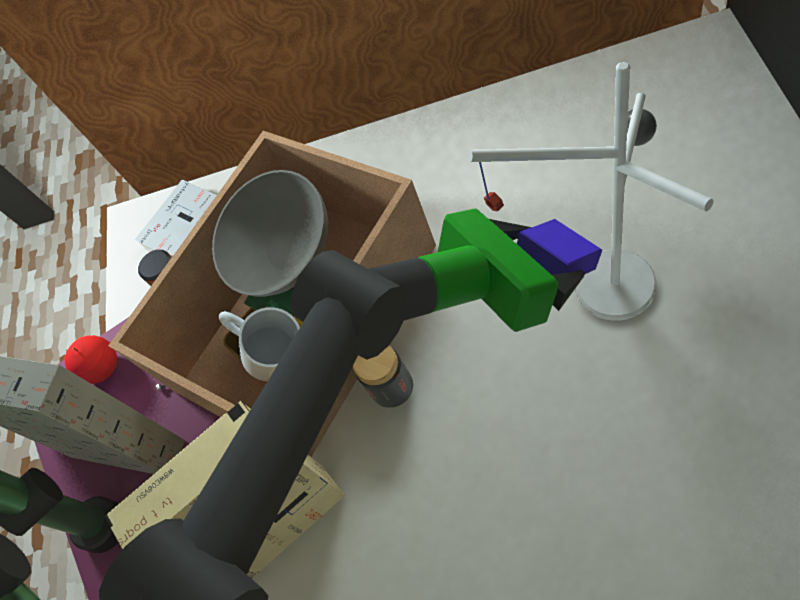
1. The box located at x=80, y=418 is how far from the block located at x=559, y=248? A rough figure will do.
The estimated distance from the box located at x=80, y=418 to the block located at x=559, y=248 is 59 centimetres.
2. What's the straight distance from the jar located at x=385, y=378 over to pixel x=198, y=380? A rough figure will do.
From the jar located at x=385, y=378 to pixel x=198, y=380 it is 34 centimetres.
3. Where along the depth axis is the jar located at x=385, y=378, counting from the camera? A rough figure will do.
The depth at the jar located at x=385, y=378 is 94 centimetres.
